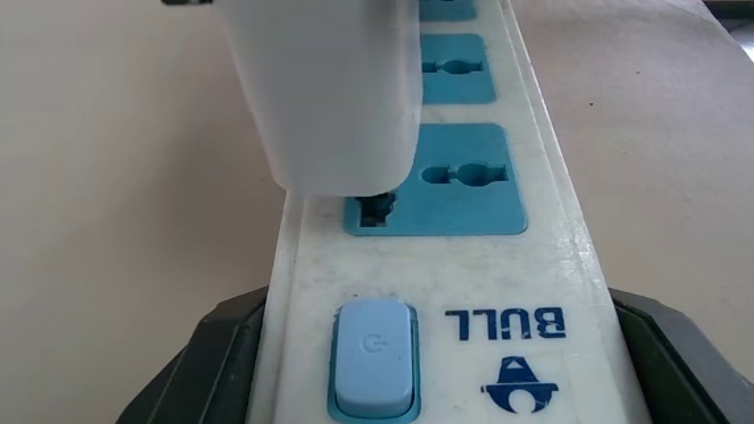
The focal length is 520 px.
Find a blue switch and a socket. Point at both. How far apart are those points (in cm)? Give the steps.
Blue switch: at (374, 359), depth: about 7.2 cm
Socket: at (437, 198), depth: about 9.7 cm
Gap across the image: about 2.8 cm
Depth gap = 9.7 - 7.2 = 2.5 cm
Distance = sqrt(gap across the image^2 + depth gap^2) = sqrt(2.8^2 + 2.5^2) = 3.8 cm
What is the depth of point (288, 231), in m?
0.094
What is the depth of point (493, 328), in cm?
7.7
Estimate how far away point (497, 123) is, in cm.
11.2
